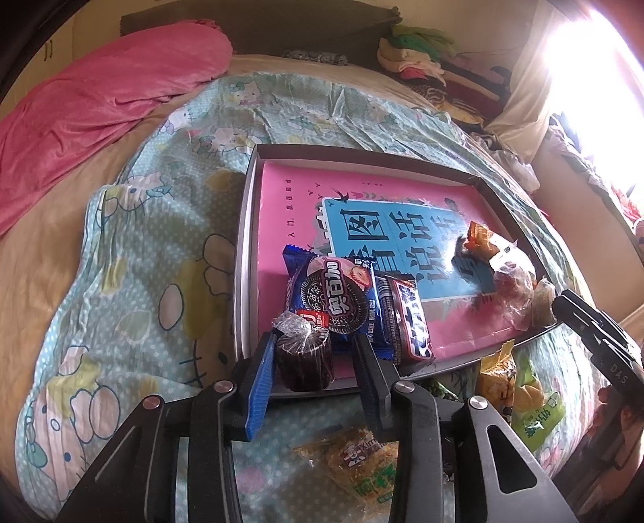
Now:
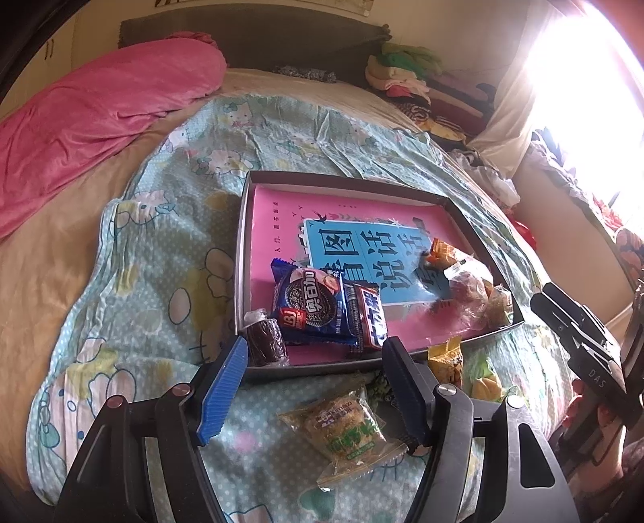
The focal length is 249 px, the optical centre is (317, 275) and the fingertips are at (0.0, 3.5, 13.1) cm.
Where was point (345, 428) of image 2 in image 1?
[378, 466]
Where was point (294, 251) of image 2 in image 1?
[311, 236]
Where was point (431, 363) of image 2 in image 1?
[483, 378]
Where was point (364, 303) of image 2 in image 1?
[401, 301]
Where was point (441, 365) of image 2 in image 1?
[494, 379]
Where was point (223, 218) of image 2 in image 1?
[226, 199]
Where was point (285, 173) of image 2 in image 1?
[299, 146]
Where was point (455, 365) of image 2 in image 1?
[508, 379]
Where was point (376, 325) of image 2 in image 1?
[416, 329]
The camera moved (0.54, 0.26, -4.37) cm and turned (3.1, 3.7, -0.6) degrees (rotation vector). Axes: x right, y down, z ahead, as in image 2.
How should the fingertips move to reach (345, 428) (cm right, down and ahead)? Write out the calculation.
Same point in image 1: (378, 466)
Lens distortion: too large to triangulate
Estimated depth ~ 13.0 cm
Right of the camera ~ 1.7 cm
Down from the camera ~ 9.3 cm
Offset = (right, down, depth) - fingertips = (1.7, 9.3, 13.0) - (0.0, 3.5, 13.1) = (1.7, 5.8, -0.1) cm
Is that point where the fingertips would close? no
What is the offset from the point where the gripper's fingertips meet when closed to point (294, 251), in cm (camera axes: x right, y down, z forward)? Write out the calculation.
Same point in image 1: (311, 236)
Lens distortion: small
Corrected for the turn = (311, 236) rotated by (-3.1, -3.7, 0.6) degrees = (295, 249)
Parallax in y = 249 - 251 = -2 px, too small to triangulate
Estimated depth ~ 24.3 cm
Right of the camera = (x - centre x) * depth / focal length = (294 - 317) * 24.3 / 249 = -2.2 cm
Down from the camera = (y - centre y) * depth / focal length = (251 - 275) * 24.3 / 249 = -2.3 cm
Offset = (right, down, depth) - fingertips = (-2.2, -2.3, 24.3) - (0.0, 3.5, 13.1) = (-2.2, -5.8, 11.2) cm
Is that point where the fingertips would close? no
